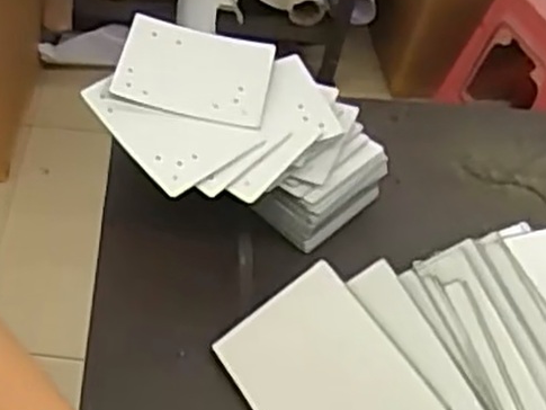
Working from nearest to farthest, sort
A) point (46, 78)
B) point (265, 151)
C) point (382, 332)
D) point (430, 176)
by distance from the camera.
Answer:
point (382, 332) → point (265, 151) → point (430, 176) → point (46, 78)

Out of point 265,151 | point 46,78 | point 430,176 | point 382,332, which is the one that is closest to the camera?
point 382,332

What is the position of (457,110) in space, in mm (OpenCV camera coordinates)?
(142, -76, 678)

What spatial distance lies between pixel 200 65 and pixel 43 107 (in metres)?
1.356

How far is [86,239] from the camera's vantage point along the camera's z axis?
1813 mm

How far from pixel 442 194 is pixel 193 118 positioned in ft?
0.655

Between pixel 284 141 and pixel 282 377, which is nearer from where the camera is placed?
pixel 282 377

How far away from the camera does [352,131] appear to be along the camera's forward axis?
56.7cm

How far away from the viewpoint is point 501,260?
1.674ft

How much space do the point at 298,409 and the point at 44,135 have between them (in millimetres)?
1445

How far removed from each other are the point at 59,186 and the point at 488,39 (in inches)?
37.58

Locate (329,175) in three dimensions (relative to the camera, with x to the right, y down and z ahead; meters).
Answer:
(0.034, -0.020, 0.542)

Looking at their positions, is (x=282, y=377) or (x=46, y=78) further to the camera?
(x=46, y=78)

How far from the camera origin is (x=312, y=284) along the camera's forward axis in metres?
0.490

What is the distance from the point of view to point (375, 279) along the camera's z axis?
0.488 m

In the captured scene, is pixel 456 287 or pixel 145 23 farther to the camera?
pixel 145 23

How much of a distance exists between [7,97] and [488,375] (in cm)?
124.1

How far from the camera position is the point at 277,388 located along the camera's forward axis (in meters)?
0.470

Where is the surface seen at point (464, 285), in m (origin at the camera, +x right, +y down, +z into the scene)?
(0.104, 0.043, 0.491)

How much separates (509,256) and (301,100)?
6.19 inches

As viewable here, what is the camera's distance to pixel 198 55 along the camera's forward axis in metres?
0.558

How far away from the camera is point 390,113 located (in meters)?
0.657

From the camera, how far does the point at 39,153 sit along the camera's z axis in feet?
5.823
